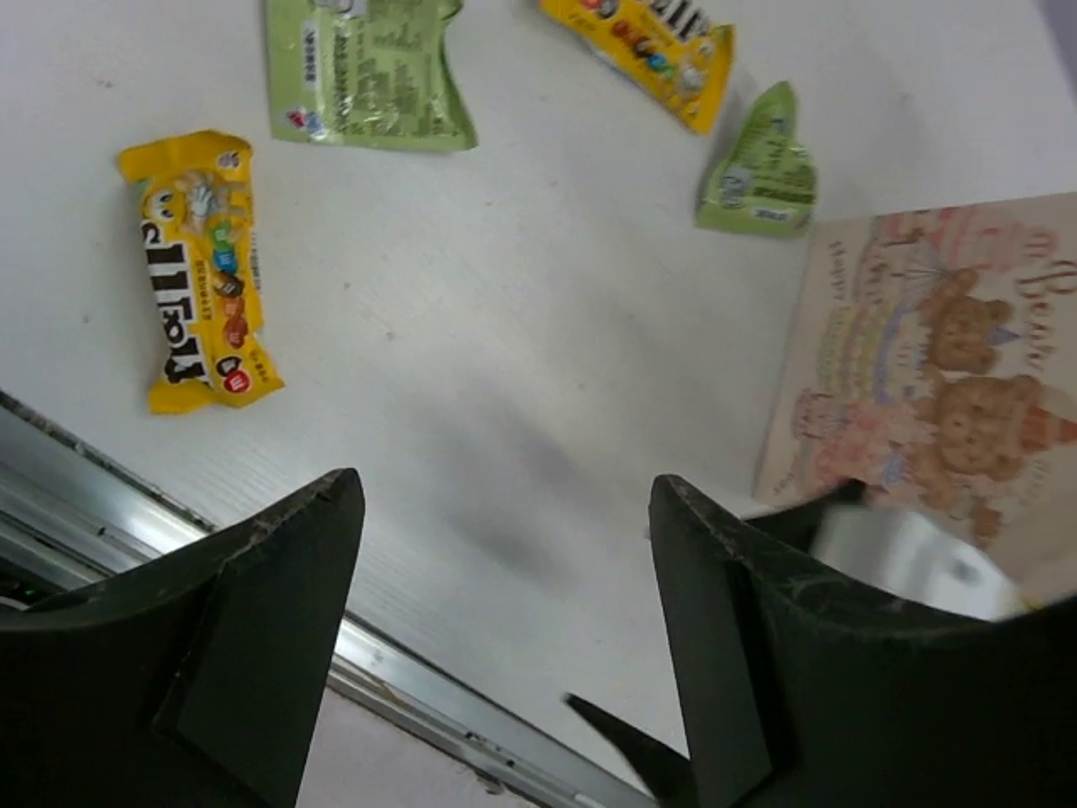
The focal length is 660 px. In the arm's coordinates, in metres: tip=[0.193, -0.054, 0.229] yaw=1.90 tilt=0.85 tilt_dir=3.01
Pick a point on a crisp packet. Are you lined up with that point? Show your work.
Crisp packet: pixel (192, 177)
Where the gripper would land if it went straight down: (326, 386)
Gap right in the picture ~ -0.058 m
Gap up in the picture ~ 0.097 m
Picture right, in the arm's axes = (cos(yaw), sin(yaw)) = (cos(1.90), sin(1.90)) = (-0.323, 0.946)
Picture up, in the arm's axes = (-sin(yaw), cos(yaw)) = (-0.946, -0.323)
Move = gap right * picture right + gap up * picture up = -0.058 * (-0.323, 0.946) + 0.097 * (-0.946, -0.323) = (-0.073, -0.086) m
Target = tip + move = (0.193, -0.054) + (-0.073, -0.086) = (0.120, -0.140) m
Length of the move = sqrt((-0.073)**2 + (-0.086)**2) = 0.113 m
Lined up (within 0.02 m)? 0.113 >= 0.02, so no
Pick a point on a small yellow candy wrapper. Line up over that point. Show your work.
Small yellow candy wrapper: pixel (663, 42)
Where the gripper would land if it went straight down: (326, 386)
Gap right in the picture ~ 0.189 m
Gap up in the picture ~ 0.190 m
Picture right, in the arm's axes = (cos(yaw), sin(yaw)) = (cos(1.90), sin(1.90)) = (-0.323, 0.946)
Picture up, in the arm's axes = (-sin(yaw), cos(yaw)) = (-0.946, -0.323)
Move = gap right * picture right + gap up * picture up = 0.189 * (-0.323, 0.946) + 0.190 * (-0.946, -0.323) = (-0.241, 0.117) m
Target = tip + move = (0.193, -0.054) + (-0.241, 0.117) = (-0.048, 0.063) m
Length of the move = sqrt((-0.241)**2 + 0.117**2) = 0.268 m
Lined up before the move (within 0.02 m)? 0.268 >= 0.02, so no
